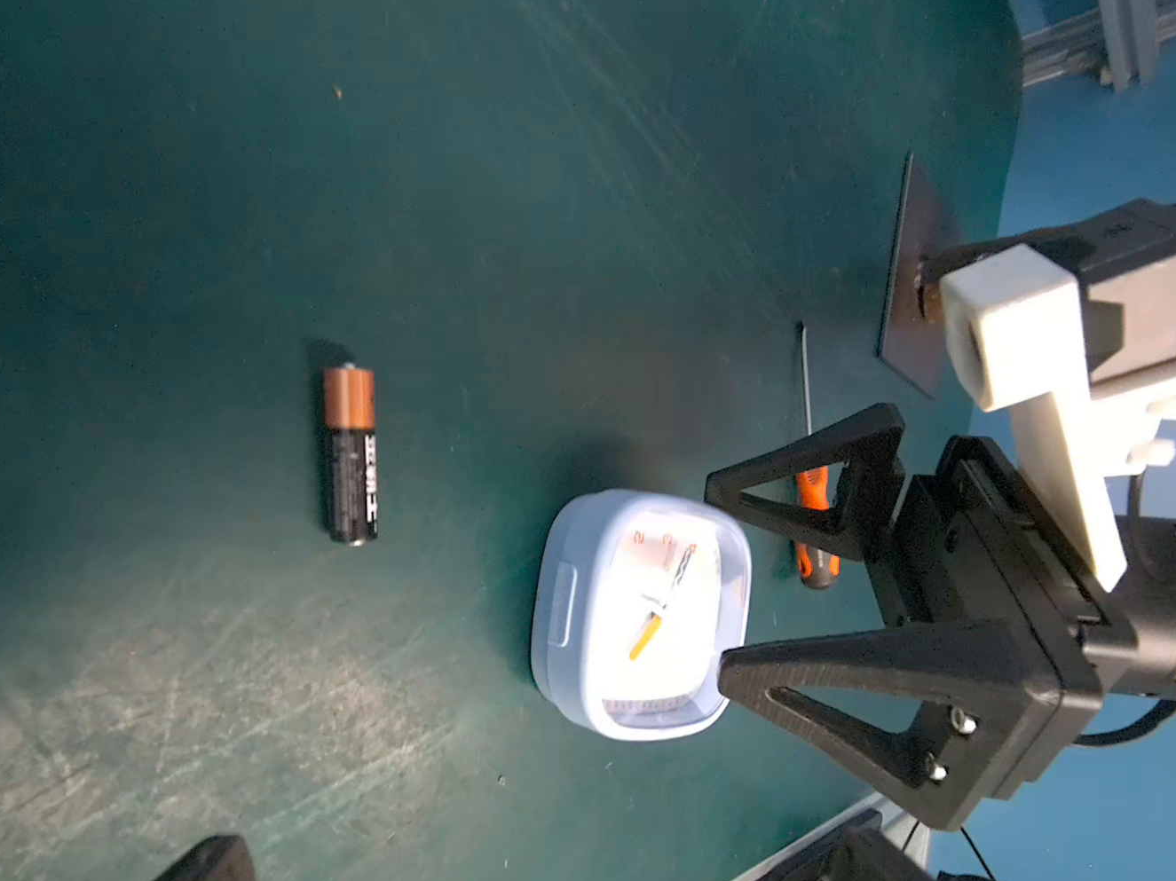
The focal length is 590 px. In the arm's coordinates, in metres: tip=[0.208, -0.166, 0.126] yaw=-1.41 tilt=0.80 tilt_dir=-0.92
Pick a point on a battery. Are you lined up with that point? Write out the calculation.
Battery: pixel (349, 382)
Where the gripper would land, going straight down: (290, 640)
Gap right in the picture ≈ 0.017 m
Gap up in the picture ≈ 0.072 m
Picture right, in the arm's axes = (cos(yaw), sin(yaw)) = (cos(-1.41), sin(-1.41)) = (0.160, -0.987)
Picture up, in the arm's axes = (-sin(yaw), cos(yaw)) = (0.987, 0.160)
Move = gap right * picture right + gap up * picture up = 0.017 * (0.160, -0.987) + 0.072 * (0.987, 0.160) = (0.074, -0.005) m
New position = tip + move = (0.208, -0.166) + (0.074, -0.005) = (0.282, -0.171) m
Distance to move = sqrt(0.074^2 + (-0.005)^2) = 0.074 m
Lined up (within 0.02 m)? 0.074 >= 0.02, so no
